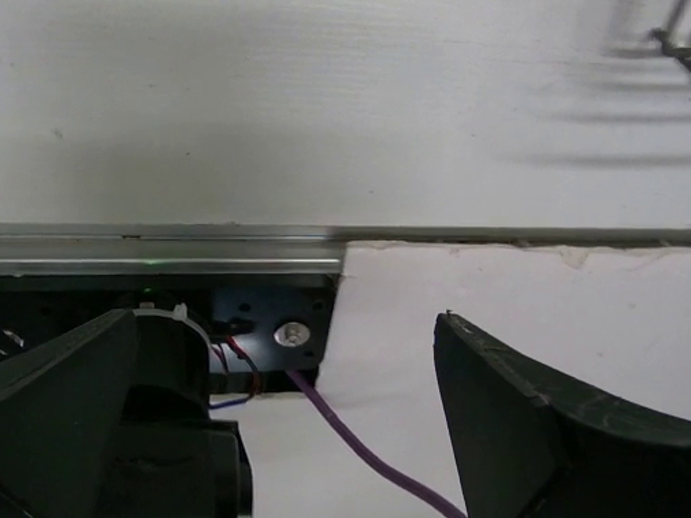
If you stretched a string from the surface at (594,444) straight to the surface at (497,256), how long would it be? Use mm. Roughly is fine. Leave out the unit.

239

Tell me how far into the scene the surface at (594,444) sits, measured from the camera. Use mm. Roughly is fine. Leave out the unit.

69

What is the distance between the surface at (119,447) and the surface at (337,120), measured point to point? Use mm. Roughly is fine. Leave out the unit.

157

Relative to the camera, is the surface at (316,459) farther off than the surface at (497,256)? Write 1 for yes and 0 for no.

1

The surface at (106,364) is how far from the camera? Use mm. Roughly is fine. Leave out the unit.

123

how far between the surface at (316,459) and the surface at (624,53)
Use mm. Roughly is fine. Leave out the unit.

329

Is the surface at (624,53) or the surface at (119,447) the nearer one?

surface at (119,447)

